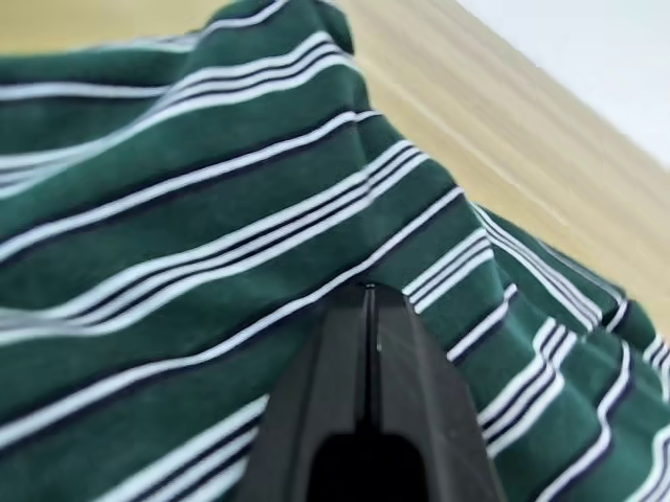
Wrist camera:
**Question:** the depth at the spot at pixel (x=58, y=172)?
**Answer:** About 9.0 centimetres

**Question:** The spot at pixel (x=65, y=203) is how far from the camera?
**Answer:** About 8.6 centimetres

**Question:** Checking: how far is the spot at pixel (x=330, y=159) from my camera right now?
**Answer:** About 10.9 centimetres

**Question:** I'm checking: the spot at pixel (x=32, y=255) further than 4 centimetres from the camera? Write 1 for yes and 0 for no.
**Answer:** 1

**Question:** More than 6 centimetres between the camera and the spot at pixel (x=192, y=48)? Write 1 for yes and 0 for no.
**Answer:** 1

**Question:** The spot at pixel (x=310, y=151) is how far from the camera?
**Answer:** About 10.8 centimetres

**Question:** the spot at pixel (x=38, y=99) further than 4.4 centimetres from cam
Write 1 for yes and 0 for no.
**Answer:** 1

